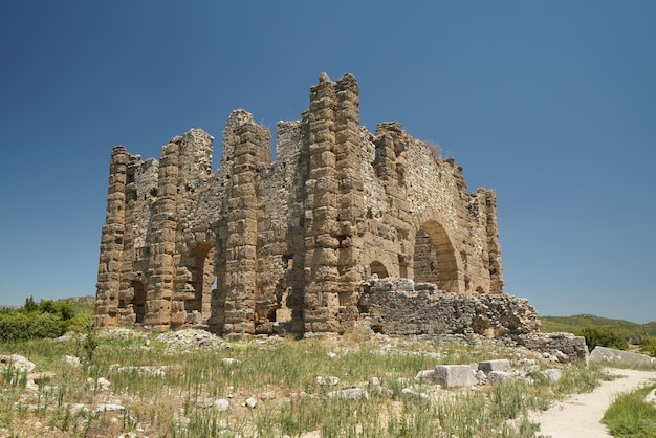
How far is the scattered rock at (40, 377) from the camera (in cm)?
644.1
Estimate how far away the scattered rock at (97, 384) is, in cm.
650.8
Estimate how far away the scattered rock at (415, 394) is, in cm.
618.6
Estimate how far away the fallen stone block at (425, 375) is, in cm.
755.5
